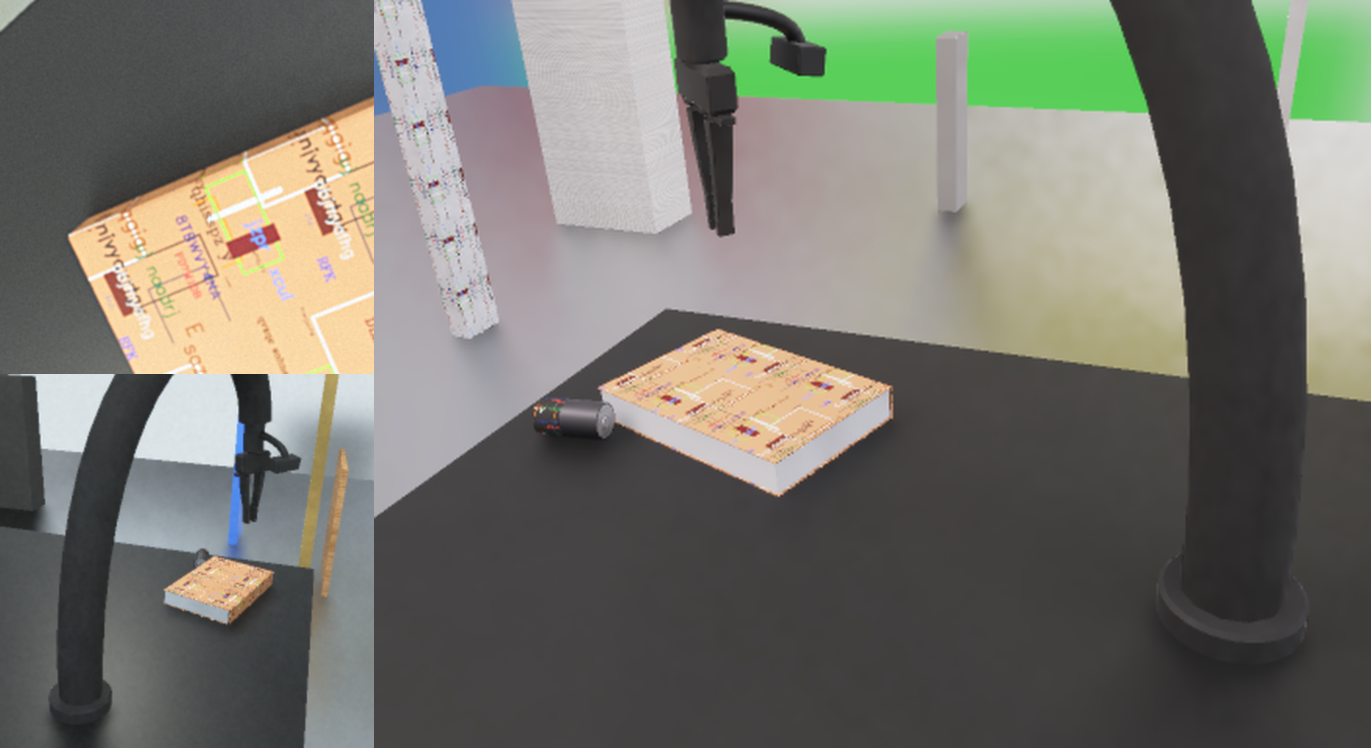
> Could you estimate how far the spot at (319,187) is from the camera? Tell me briefly.
Approximately 9.8 inches.
> Distance of the spot at (160,189) from the lens? Tell me briefly.
Estimated at 11.2 inches.
> What's the depth of the spot at (293,356) in this frame? Tell me briefly.
10.4 inches from the camera.
> Checking: how far is the spot at (311,305) from my camera right now? Tell me briefly.
10.2 inches from the camera.
